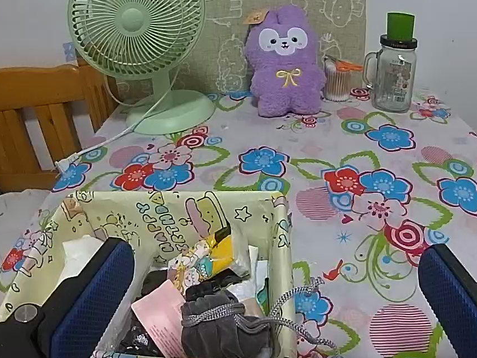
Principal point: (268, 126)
With the camera at the origin and axes x forward, y left, z up, what are the coordinates of the purple plush toy in inches?
Answer:
(24.2, -0.5, 7.0)
Give the position of the green lid in the camera frame (x forward, y left, z up), in inches.
Answer:
(22.3, -9.0, 8.8)
xyz of the green desk fan relative to the camera, in inches, axes x forward, y left, z up.
Answer:
(17.1, 7.6, 8.0)
